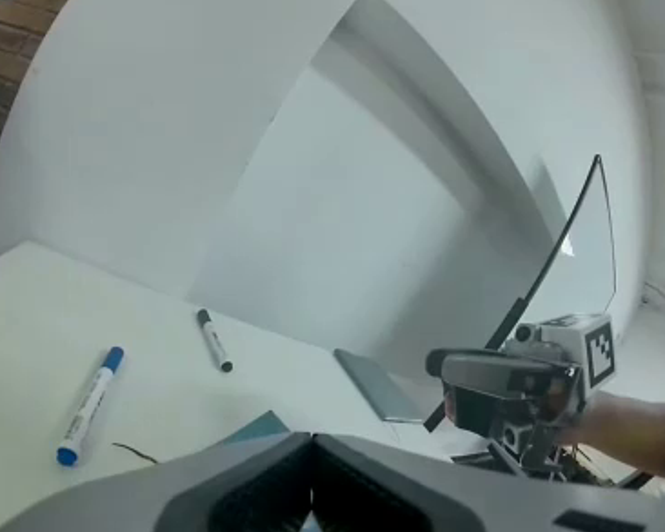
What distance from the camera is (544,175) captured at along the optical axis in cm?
81.1

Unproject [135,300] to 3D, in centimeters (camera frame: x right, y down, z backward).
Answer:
(-30.5, 4.6, -36.1)

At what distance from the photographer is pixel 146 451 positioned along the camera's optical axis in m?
0.171

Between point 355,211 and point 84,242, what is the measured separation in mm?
620

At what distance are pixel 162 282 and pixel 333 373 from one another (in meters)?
0.375

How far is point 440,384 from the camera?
126.5 centimetres

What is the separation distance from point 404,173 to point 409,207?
105 millimetres

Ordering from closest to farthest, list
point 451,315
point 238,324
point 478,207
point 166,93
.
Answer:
point 166,93 → point 238,324 → point 478,207 → point 451,315

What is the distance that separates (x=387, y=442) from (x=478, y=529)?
0.436m

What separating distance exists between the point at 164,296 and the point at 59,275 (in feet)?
0.574

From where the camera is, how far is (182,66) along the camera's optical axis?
0.339 meters

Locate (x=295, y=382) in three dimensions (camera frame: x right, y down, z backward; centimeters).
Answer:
(-6.1, 19.3, -42.4)

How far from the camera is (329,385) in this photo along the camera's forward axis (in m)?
0.476

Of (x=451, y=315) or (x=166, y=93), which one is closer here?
(x=166, y=93)

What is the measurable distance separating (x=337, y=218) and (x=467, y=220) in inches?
20.30

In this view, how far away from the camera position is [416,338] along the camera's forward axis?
3.444 feet

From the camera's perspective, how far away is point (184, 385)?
0.897ft

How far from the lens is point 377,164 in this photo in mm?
730

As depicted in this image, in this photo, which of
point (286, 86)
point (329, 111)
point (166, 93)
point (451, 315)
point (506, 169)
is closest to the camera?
point (166, 93)

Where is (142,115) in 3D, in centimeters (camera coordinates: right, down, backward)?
(-27.6, -23.7, -33.7)

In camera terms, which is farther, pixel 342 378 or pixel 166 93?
pixel 342 378

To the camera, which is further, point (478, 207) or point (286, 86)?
point (478, 207)

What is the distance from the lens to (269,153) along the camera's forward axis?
60.8 centimetres
